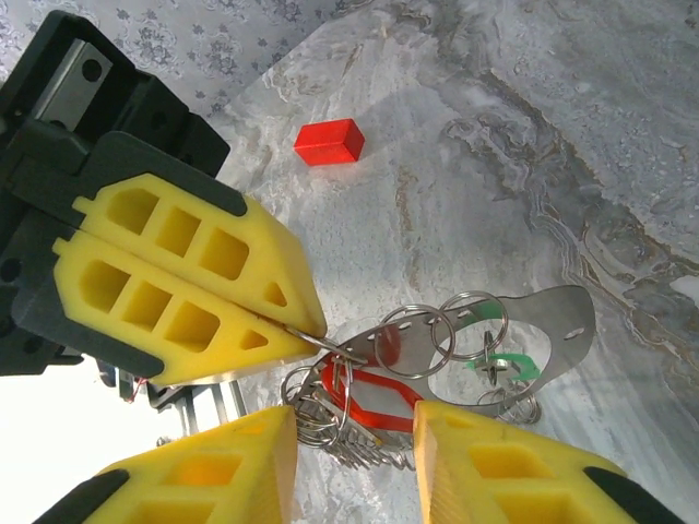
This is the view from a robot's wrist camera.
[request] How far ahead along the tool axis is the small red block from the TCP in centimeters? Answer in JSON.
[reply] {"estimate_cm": 33.7}
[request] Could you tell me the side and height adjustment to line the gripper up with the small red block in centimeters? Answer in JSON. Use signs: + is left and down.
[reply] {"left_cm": 2.1, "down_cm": -0.4}
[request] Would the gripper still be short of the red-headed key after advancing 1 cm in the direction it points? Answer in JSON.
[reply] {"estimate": true}
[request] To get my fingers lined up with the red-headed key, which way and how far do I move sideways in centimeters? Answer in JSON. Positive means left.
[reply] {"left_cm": -0.6}
